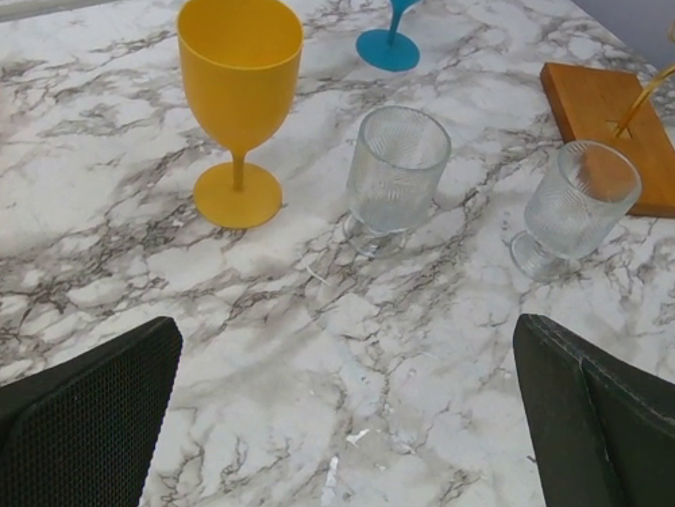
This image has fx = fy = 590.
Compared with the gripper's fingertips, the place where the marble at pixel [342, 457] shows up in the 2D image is lower.
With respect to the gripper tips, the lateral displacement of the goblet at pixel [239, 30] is 0.085 metres to the left.
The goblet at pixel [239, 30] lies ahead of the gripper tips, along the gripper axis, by 0.304 metres.
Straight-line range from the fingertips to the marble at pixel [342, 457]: 0.273 metres.
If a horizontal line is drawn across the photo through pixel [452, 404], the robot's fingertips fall above it.
